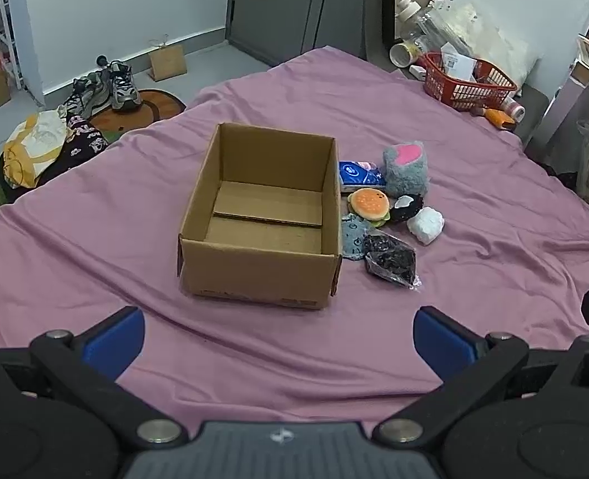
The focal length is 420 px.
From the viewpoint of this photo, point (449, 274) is 505 millimeters away.
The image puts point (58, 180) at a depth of 526 millimeters.
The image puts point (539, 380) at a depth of 82 millimeters.
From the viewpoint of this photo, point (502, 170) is 671 millimeters away.
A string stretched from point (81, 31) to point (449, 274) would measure 1445 millimeters.
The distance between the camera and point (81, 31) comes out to 1223 millimeters.
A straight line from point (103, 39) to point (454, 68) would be 1250 millimeters long.
